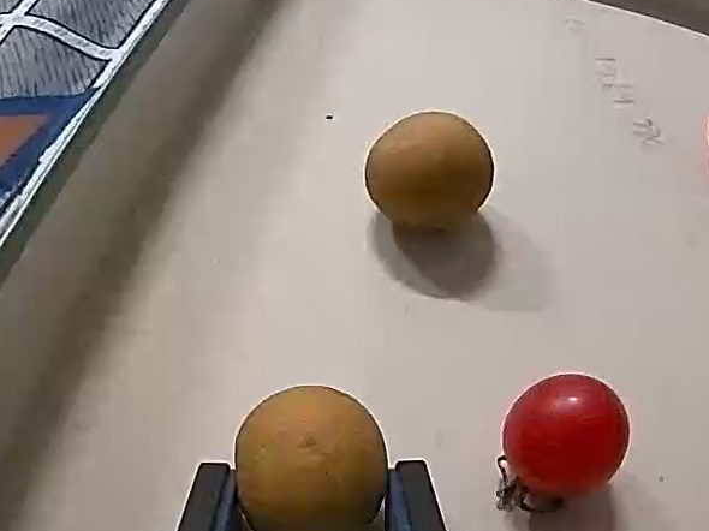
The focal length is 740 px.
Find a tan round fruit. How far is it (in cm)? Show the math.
Pixel: (310, 473)
Opposite edges: (234, 472), (386, 472)
Size in pixels = 386 - 234 = 152 px
Real size ~ 2.3 cm
Distance = focal length * real size / size in pixels = 740 * 2.3 / 152 = 11.2 cm
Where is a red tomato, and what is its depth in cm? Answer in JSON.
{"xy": [566, 437], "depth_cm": 11.6}
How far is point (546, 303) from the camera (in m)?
0.155
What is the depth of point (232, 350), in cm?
14.7
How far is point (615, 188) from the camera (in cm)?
17.4
